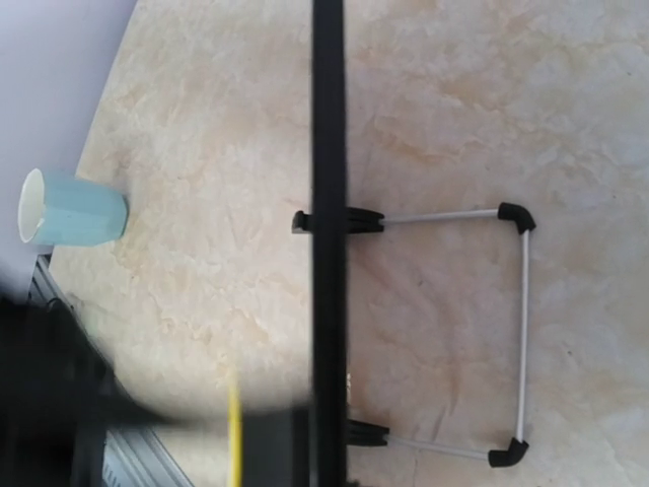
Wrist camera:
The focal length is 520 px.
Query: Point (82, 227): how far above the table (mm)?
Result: Around 60 mm
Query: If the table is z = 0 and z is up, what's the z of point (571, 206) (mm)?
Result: Around 0 mm
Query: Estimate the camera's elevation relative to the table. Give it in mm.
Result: Around 313 mm
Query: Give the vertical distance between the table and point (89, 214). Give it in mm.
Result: Around 54 mm
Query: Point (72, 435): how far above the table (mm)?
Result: Around 249 mm
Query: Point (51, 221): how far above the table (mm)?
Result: Around 100 mm
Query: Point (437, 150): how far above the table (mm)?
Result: Around 0 mm
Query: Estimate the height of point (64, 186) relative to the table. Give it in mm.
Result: Around 89 mm
